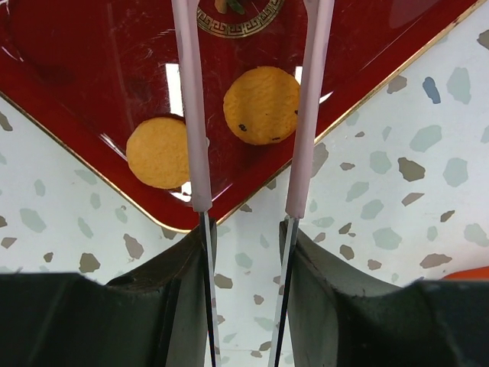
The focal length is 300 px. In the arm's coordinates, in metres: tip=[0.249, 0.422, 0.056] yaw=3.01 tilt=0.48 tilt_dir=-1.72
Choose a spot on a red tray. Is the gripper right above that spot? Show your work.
Red tray: pixel (89, 66)
Going straight down, the gripper lands at: (247, 206)
Offset right in the image ≈ -0.084 m
Offset up in the image ≈ 0.073 m
Image right, in the arm's axes = (cos(yaw), sin(yaw)) = (cos(3.01), sin(3.01)) = (-0.991, 0.131)
Image up, in the arm's axes = (-sin(yaw), cos(yaw)) = (-0.131, -0.991)
Move = offset right * image right + offset up * image up = -0.084 * (-0.991, 0.131) + 0.073 * (-0.131, -0.991) = (0.074, -0.083) m
New position = tip + move = (0.249, 0.422) + (0.074, -0.083) = (0.323, 0.339) m
Distance to move = sqrt(0.074^2 + (-0.083)^2) = 0.111 m
Lined up (within 0.02 m)? 0.111 >= 0.02, so no
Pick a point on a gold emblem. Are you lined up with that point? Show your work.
Gold emblem: pixel (237, 30)
Going straight down, the gripper lands at: (247, 206)
Offset right in the image ≈ -0.005 m
Offset up in the image ≈ 0.089 m
Image right, in the arm's axes = (cos(yaw), sin(yaw)) = (cos(3.01), sin(3.01)) = (-0.991, 0.131)
Image up, in the arm's axes = (-sin(yaw), cos(yaw)) = (-0.131, -0.991)
Move = offset right * image right + offset up * image up = -0.005 * (-0.991, 0.131) + 0.089 * (-0.131, -0.991) = (-0.007, -0.089) m
New position = tip + move = (0.249, 0.422) + (-0.007, -0.089) = (0.242, 0.333) m
Distance to move = sqrt((-0.007)^2 + (-0.089)^2) = 0.089 m
Lined up (within 0.02 m)? 0.089 >= 0.02, so no
